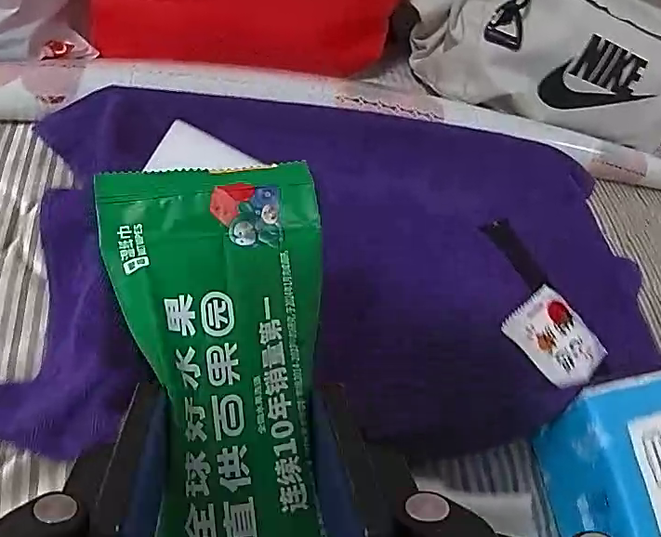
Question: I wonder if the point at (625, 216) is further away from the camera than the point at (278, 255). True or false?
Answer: true

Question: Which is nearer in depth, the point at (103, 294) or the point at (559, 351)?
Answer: The point at (103, 294) is nearer.

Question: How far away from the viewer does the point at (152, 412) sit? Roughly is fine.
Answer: I'd estimate 4 inches.

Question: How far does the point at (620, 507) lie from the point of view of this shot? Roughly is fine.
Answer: It's about 9 inches away.

